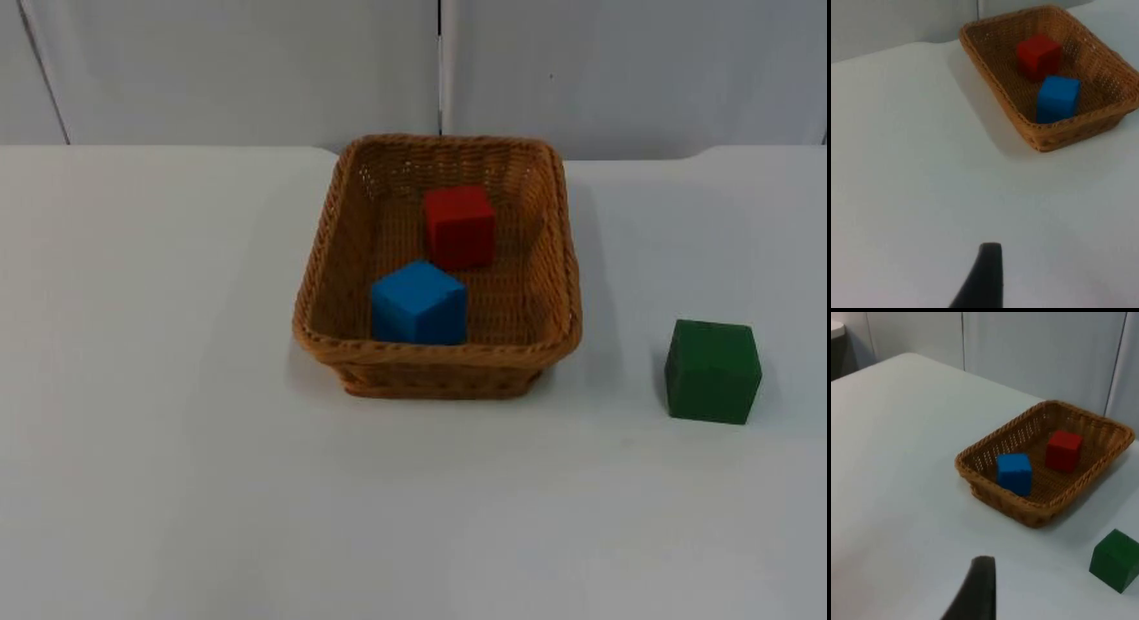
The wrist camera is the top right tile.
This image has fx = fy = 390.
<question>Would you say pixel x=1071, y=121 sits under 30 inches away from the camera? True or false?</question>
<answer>true</answer>
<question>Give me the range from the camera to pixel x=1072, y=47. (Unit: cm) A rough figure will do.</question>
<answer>66 centimetres</answer>
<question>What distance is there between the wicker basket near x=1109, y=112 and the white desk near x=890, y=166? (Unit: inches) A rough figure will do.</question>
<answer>12 inches</answer>
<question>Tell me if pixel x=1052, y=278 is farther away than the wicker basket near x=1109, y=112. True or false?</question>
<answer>false</answer>
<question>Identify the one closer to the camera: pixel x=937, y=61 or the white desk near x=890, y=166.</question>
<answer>the white desk near x=890, y=166</answer>
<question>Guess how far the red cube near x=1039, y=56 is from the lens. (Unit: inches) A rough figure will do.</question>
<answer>24 inches</answer>
